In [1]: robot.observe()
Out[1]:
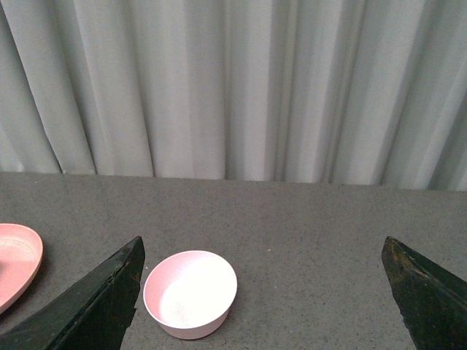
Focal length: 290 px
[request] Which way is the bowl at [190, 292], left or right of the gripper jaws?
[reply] left
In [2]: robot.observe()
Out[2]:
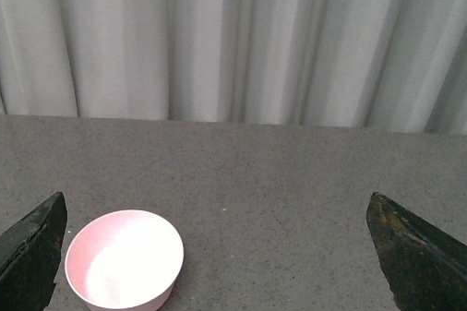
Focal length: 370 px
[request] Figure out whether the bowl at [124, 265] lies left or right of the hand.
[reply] left
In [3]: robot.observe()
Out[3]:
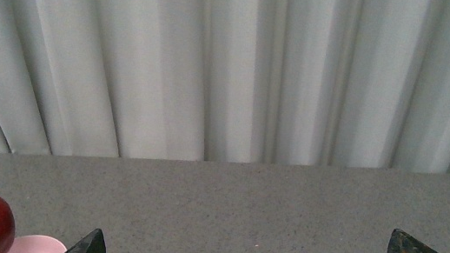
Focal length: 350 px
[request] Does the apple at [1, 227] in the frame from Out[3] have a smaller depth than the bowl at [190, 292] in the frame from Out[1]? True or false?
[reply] true
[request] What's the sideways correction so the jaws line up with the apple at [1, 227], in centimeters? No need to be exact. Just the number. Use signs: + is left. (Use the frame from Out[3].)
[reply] 19
